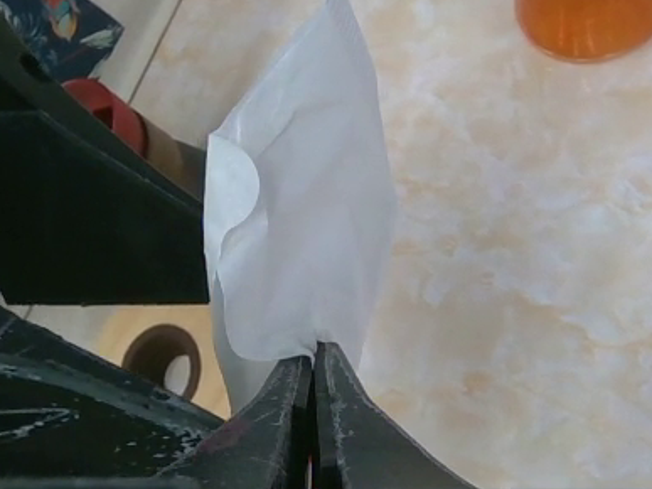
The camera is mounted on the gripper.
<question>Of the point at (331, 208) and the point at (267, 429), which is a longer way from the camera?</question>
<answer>The point at (331, 208).</answer>
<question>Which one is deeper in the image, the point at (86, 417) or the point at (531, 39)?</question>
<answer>The point at (531, 39).</answer>
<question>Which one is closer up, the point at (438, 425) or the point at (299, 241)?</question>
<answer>The point at (299, 241).</answer>
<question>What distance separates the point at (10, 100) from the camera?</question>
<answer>Approx. 6.0 in.</answer>
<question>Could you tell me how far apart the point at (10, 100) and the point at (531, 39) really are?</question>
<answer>Approx. 12.6 in.</answer>
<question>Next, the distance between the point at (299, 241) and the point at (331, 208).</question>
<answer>Approx. 0.4 in.</answer>
